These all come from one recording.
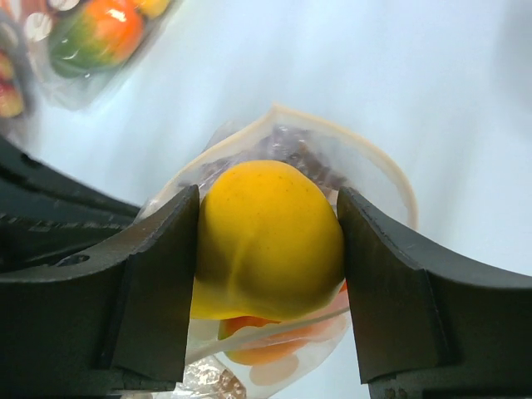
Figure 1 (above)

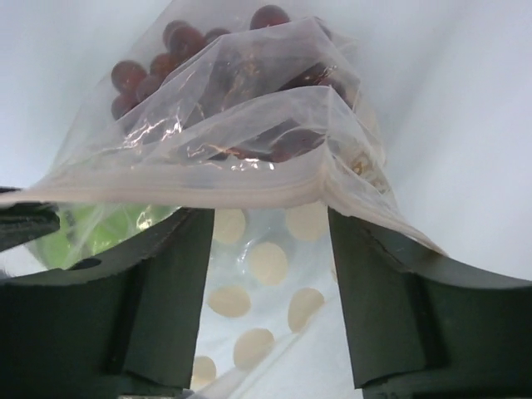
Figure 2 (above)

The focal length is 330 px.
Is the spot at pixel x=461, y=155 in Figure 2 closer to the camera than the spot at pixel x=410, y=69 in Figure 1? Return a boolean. True
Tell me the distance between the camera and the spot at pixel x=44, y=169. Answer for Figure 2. 25.6 cm.
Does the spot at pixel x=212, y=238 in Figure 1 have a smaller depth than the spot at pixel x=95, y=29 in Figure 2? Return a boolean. True
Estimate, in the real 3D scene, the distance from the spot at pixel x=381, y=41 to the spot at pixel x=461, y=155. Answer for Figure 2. 9.6 cm.
